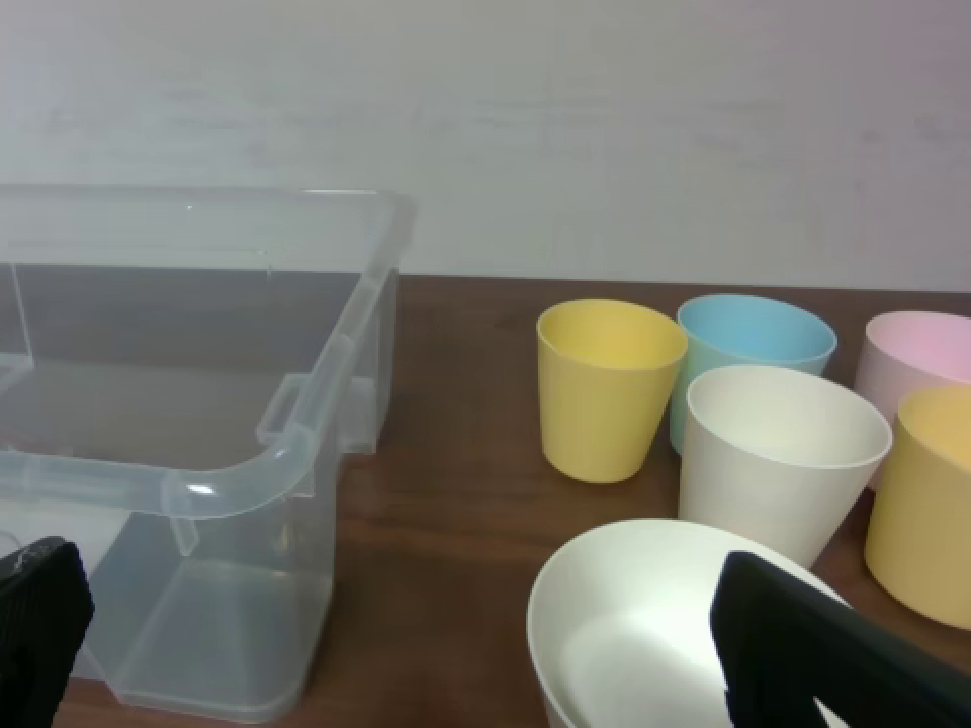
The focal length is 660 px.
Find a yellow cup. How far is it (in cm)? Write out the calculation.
Position in the image: (613, 344)
Edge pixels: (612, 302), (612, 482)
Span in the image = 482 - 302 = 180 px
True span ≈ 9.9 cm
Depth = focal length * true span / span in the image = 660 * 9.9 / 180 = 36.3 cm
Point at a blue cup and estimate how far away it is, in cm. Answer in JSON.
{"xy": [749, 330], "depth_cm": 36.4}
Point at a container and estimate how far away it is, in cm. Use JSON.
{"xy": [110, 387], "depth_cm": 44.4}
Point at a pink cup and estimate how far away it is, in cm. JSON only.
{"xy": [929, 350], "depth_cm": 33.1}
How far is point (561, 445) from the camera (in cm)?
35.8
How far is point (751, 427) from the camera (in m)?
0.313
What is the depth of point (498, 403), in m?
0.432
